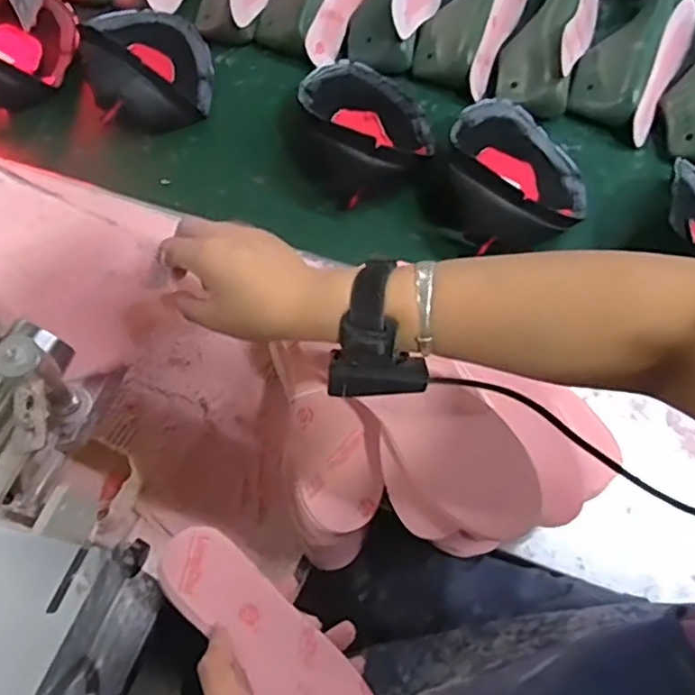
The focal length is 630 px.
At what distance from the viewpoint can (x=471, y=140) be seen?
76.5cm

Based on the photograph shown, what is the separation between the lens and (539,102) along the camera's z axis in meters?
0.82

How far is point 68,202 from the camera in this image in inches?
27.97

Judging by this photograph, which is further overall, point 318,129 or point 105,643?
point 318,129

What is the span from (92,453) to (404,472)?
293mm

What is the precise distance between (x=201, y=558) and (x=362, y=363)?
0.18 metres

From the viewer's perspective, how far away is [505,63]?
0.85 m

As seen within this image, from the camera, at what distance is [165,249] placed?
17.87 inches

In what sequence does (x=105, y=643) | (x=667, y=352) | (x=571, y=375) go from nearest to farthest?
(x=667, y=352), (x=571, y=375), (x=105, y=643)

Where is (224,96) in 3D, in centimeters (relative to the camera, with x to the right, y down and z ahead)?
(-16.8, -33.5, 82.2)

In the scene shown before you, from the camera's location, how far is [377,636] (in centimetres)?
57.4

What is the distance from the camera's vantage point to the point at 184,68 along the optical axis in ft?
2.69

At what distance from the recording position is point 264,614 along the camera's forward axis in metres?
0.44

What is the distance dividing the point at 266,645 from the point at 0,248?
1.726ft

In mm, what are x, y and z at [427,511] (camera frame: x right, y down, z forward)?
(57, 121, 481)

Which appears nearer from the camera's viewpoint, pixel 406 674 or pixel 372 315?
pixel 372 315

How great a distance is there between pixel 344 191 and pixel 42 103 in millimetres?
432

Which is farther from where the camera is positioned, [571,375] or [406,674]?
[406,674]

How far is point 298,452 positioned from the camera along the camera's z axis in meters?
0.53

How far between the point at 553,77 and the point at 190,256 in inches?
22.97

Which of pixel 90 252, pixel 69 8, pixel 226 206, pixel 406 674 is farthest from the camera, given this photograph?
pixel 69 8

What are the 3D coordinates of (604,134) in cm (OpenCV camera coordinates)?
(31.4, -26.6, 81.6)

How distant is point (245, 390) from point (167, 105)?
0.39 metres
